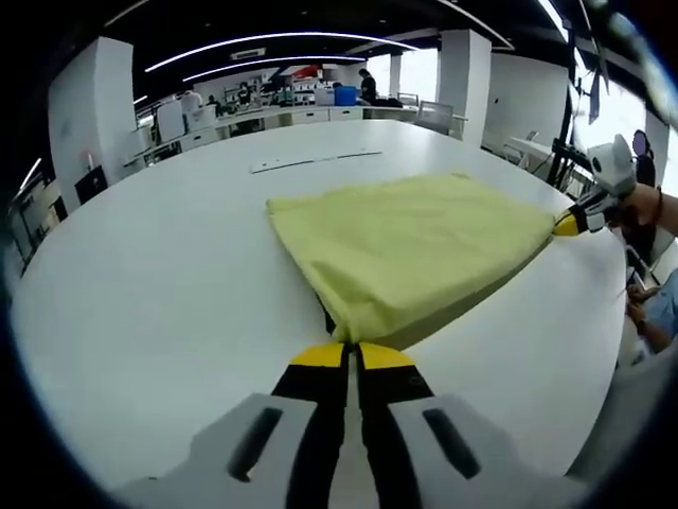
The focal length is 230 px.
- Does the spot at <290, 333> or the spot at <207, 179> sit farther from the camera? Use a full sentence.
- Of the spot at <290, 333> and the spot at <207, 179>, the one farther from the camera is the spot at <207, 179>.
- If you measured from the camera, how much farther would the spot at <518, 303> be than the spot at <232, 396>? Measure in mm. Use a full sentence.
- Relative to the camera, the spot at <518, 303> is deeper than the spot at <232, 396> by 51 mm.
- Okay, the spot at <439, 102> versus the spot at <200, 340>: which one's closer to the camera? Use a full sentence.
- Weighing the spot at <439, 102> against the spot at <200, 340> for camera distance, the nearer is the spot at <200, 340>.
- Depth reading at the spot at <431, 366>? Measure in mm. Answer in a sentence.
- The camera's distance to the spot at <431, 366> comes out to 126 mm.
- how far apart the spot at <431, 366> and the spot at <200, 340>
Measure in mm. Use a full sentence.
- The vector from the spot at <431, 366> to the spot at <200, 340> has a length of 169 mm.
